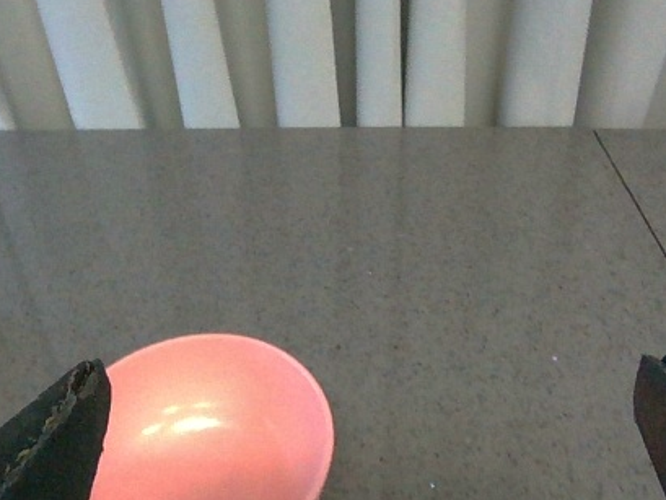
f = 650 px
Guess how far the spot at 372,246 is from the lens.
Approximately 50.9 cm.

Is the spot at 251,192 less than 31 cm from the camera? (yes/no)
no

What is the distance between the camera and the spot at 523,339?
About 42.6 cm.

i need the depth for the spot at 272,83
About 67.5 cm.

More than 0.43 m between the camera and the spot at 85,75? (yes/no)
yes

